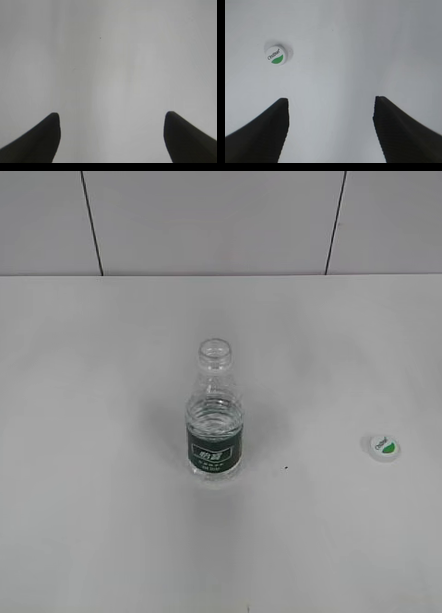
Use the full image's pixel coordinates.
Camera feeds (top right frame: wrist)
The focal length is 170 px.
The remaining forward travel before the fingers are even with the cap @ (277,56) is 0.134 m.
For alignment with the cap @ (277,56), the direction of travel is left.
